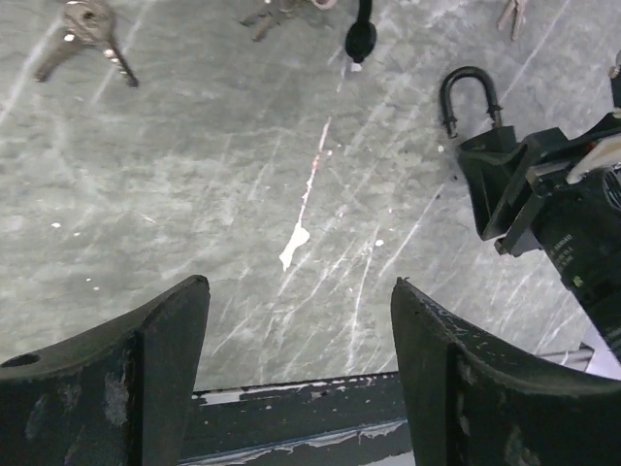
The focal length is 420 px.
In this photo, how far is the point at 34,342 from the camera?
242mm

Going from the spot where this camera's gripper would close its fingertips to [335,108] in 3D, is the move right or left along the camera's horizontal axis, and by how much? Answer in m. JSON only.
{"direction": "right", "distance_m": 0.021}

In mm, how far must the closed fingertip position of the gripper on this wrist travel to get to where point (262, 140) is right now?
147

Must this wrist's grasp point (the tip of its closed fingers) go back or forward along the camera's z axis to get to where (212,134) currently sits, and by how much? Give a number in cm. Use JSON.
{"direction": "forward", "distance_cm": 10.3}

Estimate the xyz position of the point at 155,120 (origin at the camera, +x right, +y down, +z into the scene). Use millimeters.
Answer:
(-86, -62, 234)

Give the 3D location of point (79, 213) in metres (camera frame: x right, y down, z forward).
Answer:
(-0.127, -0.011, 0.230)

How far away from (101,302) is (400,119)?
0.244 m

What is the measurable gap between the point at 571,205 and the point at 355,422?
29.9 cm

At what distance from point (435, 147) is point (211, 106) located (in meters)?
0.193

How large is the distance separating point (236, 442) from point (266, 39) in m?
0.309

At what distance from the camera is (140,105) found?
0.747ft

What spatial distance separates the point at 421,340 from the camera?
103 millimetres

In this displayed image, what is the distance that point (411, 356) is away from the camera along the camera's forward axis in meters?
0.114

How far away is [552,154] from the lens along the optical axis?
0.749ft

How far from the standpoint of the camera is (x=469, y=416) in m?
0.072

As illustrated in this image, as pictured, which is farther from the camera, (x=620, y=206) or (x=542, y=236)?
(x=542, y=236)

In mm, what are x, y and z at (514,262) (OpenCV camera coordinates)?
(237, 34, 479)

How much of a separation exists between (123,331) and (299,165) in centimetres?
21.2

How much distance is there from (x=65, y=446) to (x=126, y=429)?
0.021 metres

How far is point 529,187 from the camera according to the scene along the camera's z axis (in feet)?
0.822

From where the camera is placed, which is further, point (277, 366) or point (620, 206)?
point (277, 366)

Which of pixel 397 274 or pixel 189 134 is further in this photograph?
pixel 397 274

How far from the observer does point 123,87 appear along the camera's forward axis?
0.725ft

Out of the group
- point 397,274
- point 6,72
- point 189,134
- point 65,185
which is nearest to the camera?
point 6,72

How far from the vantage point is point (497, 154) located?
0.297 m

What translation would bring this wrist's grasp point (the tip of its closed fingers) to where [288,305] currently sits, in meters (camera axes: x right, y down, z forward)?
(-0.013, 0.038, 0.179)

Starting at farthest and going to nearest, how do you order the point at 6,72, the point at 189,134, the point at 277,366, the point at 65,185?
the point at 277,366 → the point at 189,134 → the point at 65,185 → the point at 6,72
